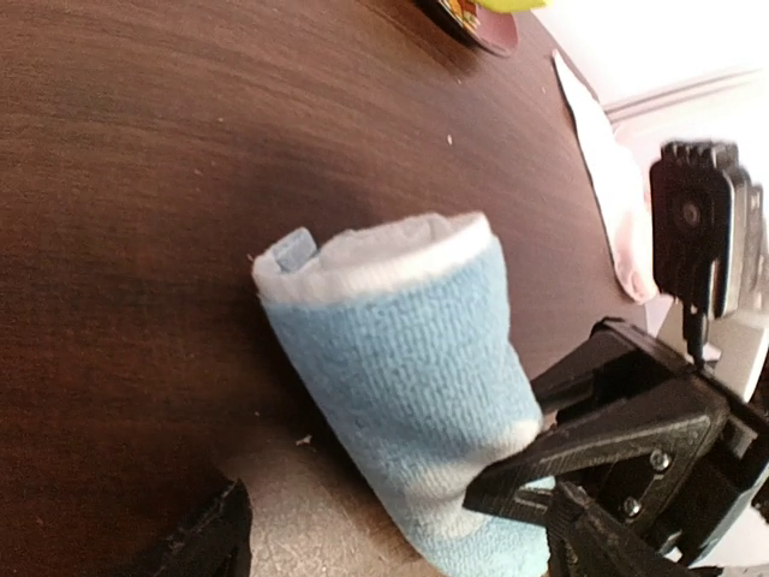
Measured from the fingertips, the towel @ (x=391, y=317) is 0.052 metres away.
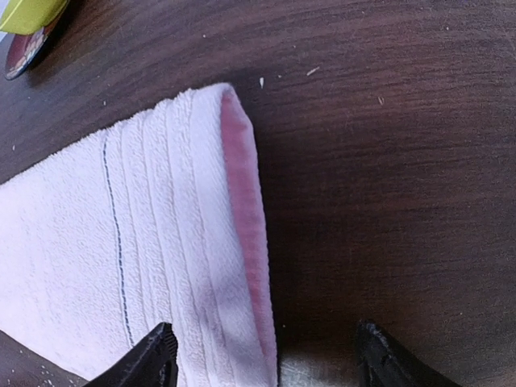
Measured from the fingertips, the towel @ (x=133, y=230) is 0.073 metres away.
